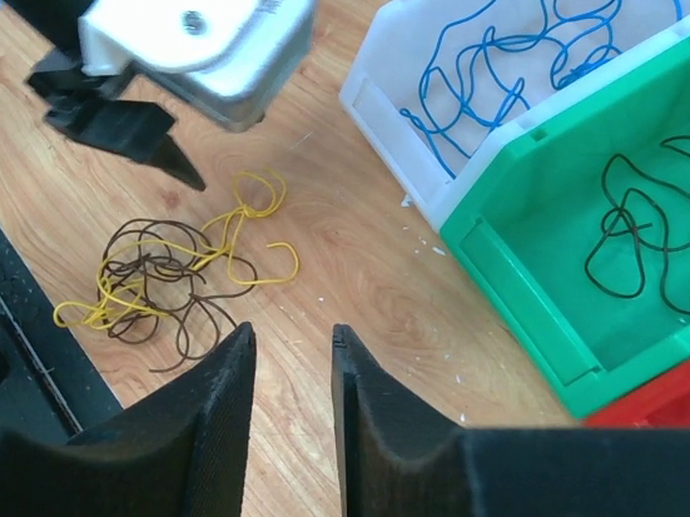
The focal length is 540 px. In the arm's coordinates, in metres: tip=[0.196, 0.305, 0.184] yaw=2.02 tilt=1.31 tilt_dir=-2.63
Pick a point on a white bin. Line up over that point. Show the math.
White bin: pixel (378, 92)
Spot straight below the gripper: (378, 427)
Error right in the picture ≈ 0.016 m
Error up in the picture ≈ 0.196 m
Picture right, in the arm's axes = (cos(yaw), sin(yaw)) = (cos(2.02), sin(2.02)) = (-0.434, 0.901)
Picture up, in the arm's axes = (-sin(yaw), cos(yaw)) = (-0.901, -0.434)
Move = error right · picture right + error up · picture up = 0.016 · (-0.434, 0.901) + 0.196 · (-0.901, -0.434) = (-0.184, -0.071) m
New position = tip + move = (0.196, 0.305) + (-0.184, -0.071) = (0.012, 0.234) m
Length of the move = √((-0.184)² + (-0.071)²) = 0.197 m
Lined up before the move (within 0.02 m)? 0.197 ≥ 0.02, so no
